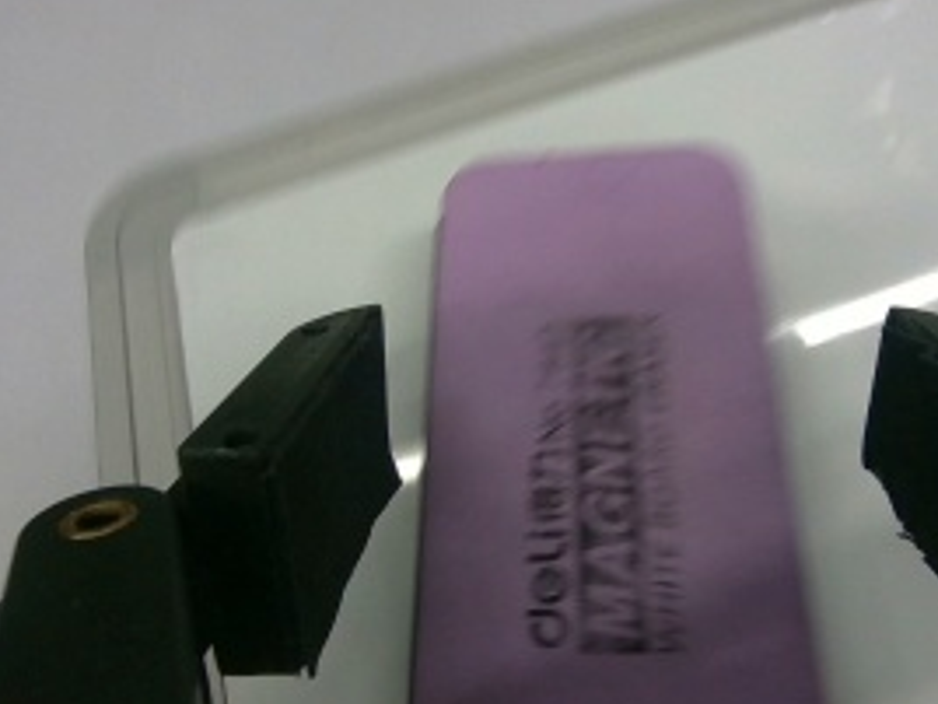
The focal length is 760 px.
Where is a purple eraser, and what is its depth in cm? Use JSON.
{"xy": [614, 639], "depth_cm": 9.7}
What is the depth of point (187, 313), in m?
0.155
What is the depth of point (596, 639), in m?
0.097
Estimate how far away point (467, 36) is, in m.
0.193
